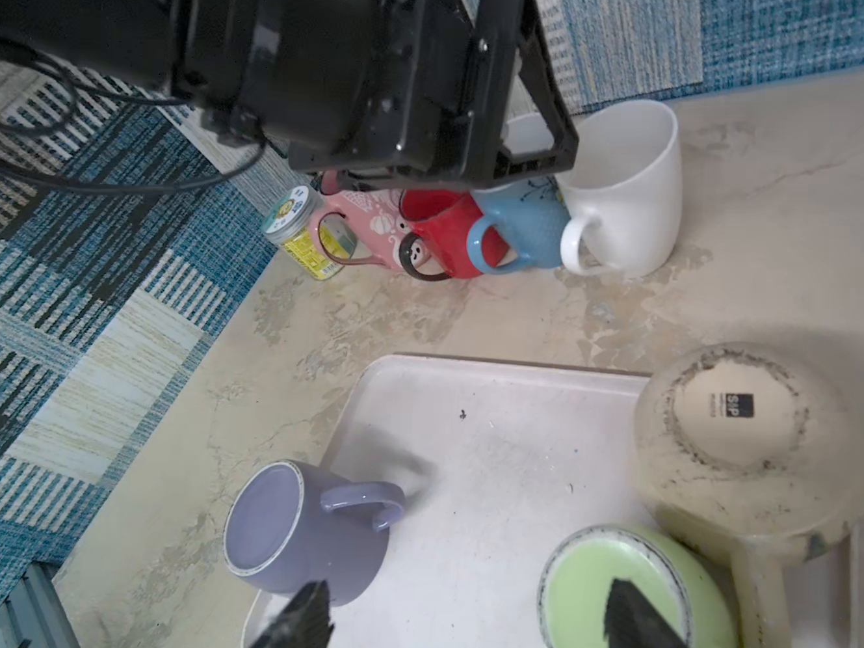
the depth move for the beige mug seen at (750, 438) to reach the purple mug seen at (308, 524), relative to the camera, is farther
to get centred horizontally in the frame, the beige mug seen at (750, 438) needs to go left.
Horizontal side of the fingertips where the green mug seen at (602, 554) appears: right
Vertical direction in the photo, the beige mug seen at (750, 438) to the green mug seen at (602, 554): down.
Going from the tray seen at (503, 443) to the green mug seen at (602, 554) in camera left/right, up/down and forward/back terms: 26 mm to the right, 12 mm down and 167 mm back.
